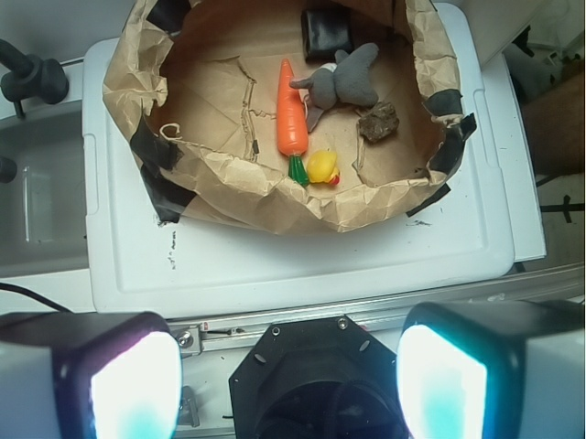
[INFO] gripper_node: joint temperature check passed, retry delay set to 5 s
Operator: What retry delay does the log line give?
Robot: 5 s
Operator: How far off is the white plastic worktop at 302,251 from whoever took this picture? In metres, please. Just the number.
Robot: 0.296
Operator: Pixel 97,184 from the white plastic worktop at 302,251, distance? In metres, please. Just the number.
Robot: 0.221
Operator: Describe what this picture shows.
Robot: A gripper camera looks down at a brown paper container on a white surface, holding a toy carrot, a small yellow toy, a grey plush-like item, a black object and a brown lump.
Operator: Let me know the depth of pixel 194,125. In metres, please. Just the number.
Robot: 0.296
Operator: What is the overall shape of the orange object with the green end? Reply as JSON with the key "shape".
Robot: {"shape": "long and tapered"}
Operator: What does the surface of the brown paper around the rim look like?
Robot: It is crumpled and creased.
